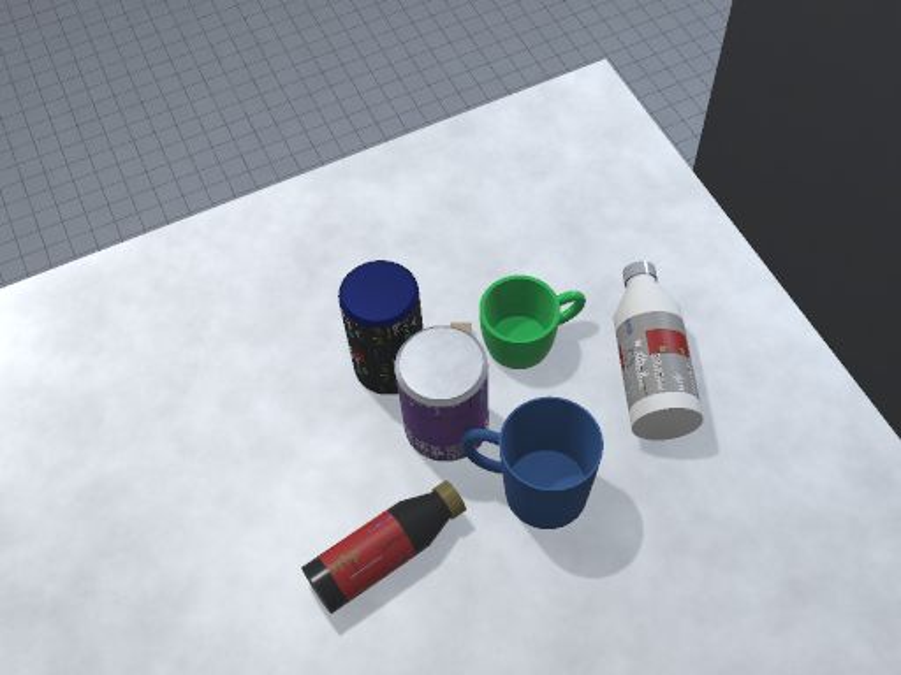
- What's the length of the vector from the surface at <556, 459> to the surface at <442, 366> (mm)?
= 142
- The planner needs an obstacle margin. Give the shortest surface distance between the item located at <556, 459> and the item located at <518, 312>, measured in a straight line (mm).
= 75
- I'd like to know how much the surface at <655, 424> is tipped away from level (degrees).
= 90
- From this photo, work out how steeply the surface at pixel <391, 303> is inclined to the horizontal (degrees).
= 0
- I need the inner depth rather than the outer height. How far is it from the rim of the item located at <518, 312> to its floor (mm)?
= 54
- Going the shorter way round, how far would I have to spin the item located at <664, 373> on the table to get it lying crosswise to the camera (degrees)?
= 86
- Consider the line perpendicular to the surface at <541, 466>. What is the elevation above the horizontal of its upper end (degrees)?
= 90
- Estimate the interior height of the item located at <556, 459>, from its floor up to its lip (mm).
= 85
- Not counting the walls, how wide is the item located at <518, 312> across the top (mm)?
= 63
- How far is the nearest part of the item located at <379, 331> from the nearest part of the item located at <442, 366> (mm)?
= 10
